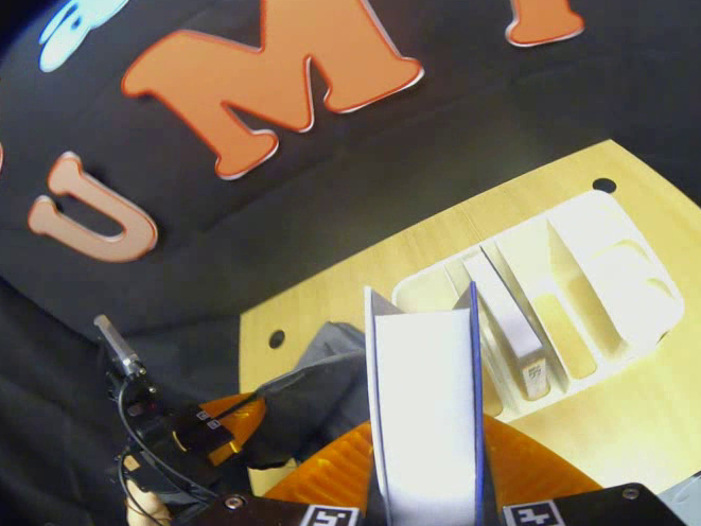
the surface at (x=408, y=213) or the surface at (x=632, y=366) farther away: the surface at (x=408, y=213)
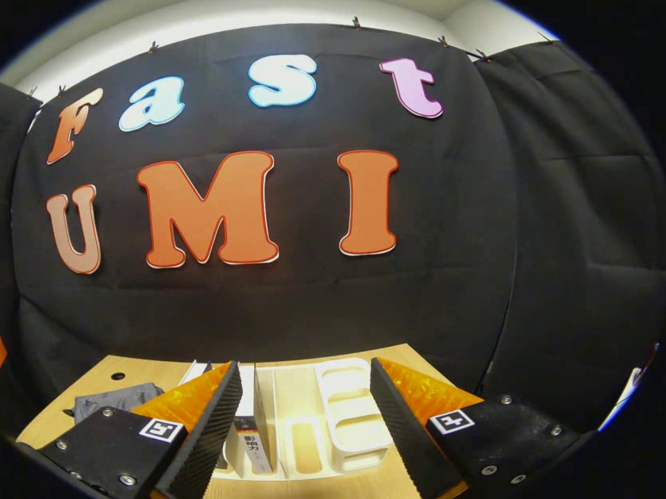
the white bookshelf at pixel (x=353, y=423) or the upright book at pixel (x=254, y=443) farther away: the white bookshelf
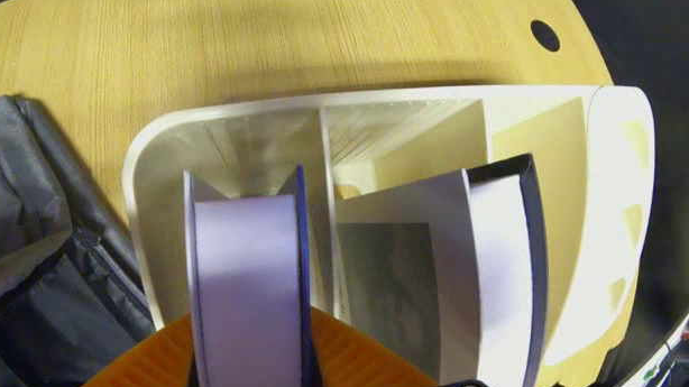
the white bookshelf at pixel (x=152, y=144) or the surface at (x=332, y=12) farther away: the surface at (x=332, y=12)
